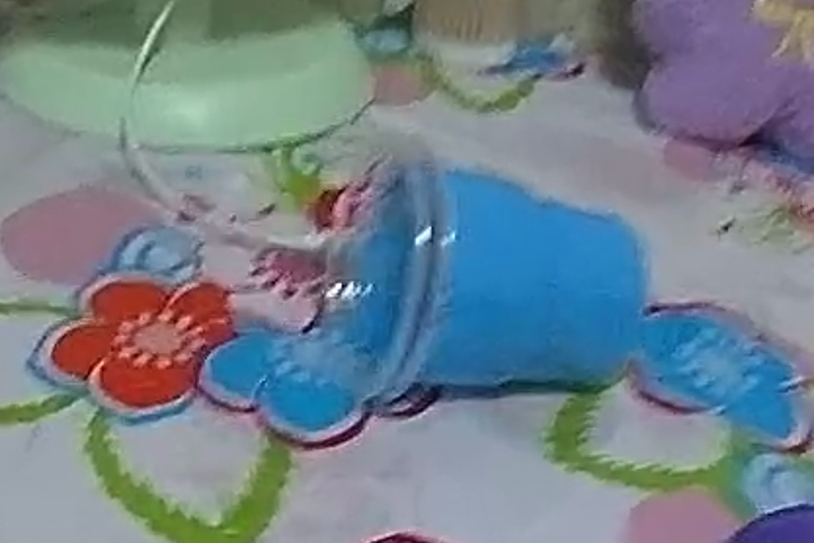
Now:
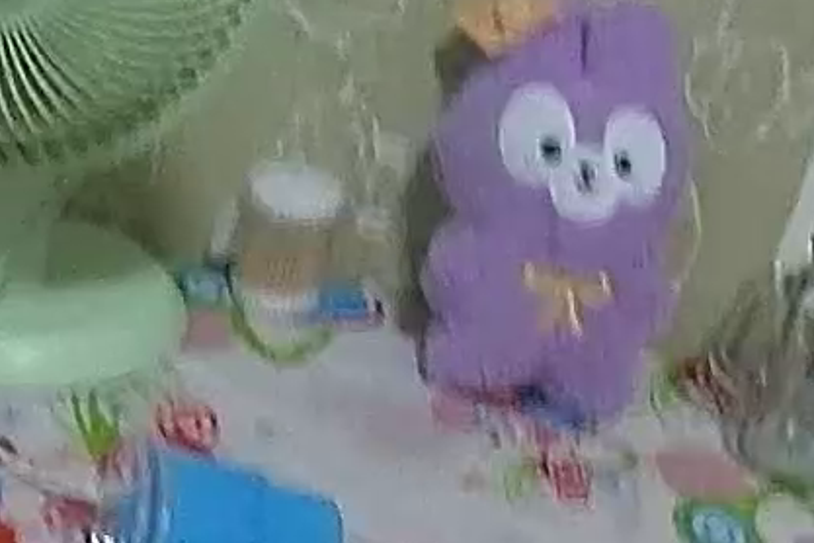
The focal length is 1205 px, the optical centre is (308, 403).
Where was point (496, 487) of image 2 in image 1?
[754, 234]
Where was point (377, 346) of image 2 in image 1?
[586, 98]
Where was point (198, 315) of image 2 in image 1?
[383, 69]
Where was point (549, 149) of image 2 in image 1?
out of view
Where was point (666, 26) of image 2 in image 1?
out of view
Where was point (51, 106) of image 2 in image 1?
out of view
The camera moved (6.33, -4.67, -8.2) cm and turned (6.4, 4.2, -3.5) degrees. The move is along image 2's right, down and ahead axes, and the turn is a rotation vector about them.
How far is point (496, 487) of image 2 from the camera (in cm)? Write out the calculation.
In image 1: (754, 234)
Lens distortion: too large to triangulate
Depth by eye ≈ 57.5 cm
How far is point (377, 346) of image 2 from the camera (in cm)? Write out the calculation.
In image 1: (586, 98)
Lens distortion: too large to triangulate
Depth by eye ≈ 67.5 cm
